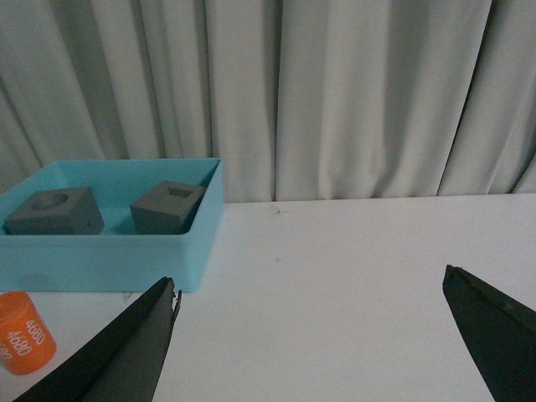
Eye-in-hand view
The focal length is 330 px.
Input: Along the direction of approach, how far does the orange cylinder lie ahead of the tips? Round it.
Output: About 6 in.
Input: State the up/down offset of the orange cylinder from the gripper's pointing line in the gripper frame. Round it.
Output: 9 in down.
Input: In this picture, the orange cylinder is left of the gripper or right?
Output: Left.
